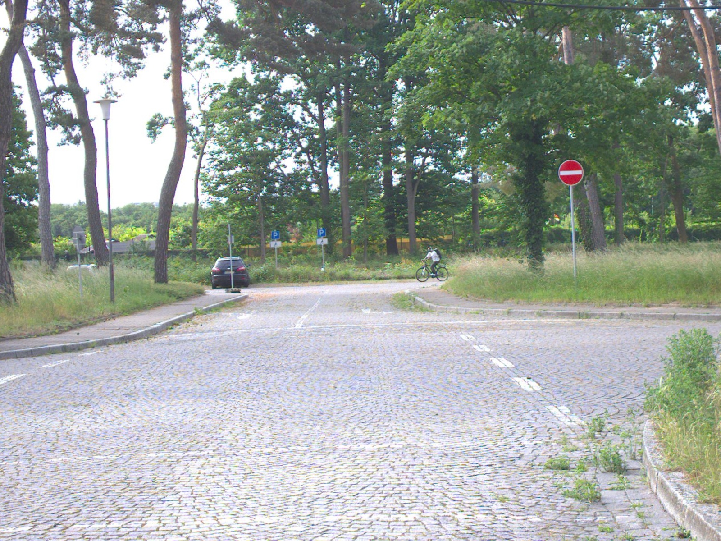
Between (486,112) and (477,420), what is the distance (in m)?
26.5

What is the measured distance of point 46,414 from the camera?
49.3 feet

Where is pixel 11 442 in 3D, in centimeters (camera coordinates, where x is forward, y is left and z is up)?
(1287, 290, -142)

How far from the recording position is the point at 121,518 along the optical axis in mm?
8850

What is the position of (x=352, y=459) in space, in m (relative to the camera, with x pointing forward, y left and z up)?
(11.10, 0.06, -1.35)

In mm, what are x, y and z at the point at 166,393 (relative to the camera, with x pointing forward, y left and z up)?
(16652, 2083, -1319)

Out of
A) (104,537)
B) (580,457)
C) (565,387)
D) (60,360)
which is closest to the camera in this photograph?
(104,537)

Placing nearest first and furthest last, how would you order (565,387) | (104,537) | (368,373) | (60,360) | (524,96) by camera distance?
1. (104,537)
2. (565,387)
3. (368,373)
4. (60,360)
5. (524,96)

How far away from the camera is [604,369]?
1802cm

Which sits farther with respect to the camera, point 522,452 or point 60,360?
point 60,360

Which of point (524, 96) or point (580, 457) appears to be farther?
point (524, 96)

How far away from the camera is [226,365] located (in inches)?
807

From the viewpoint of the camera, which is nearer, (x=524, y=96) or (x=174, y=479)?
(x=174, y=479)

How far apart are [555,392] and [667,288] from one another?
60.4ft

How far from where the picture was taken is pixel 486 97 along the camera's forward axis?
42.4m

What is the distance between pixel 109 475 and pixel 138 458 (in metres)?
0.92

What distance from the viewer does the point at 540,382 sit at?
16.6 m

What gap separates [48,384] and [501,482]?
9777 millimetres

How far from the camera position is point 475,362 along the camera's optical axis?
19664 mm

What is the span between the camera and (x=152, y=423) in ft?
45.4

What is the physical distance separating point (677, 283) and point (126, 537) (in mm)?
26313

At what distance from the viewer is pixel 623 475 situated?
32.8 ft

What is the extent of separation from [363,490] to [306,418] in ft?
14.0
